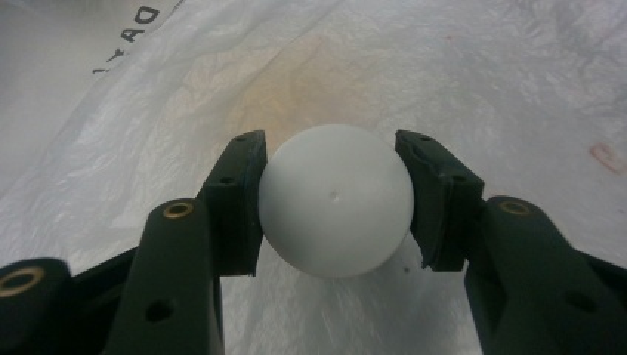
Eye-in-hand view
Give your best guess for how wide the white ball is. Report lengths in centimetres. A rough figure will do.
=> 4
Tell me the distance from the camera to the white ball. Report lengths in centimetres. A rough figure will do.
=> 7
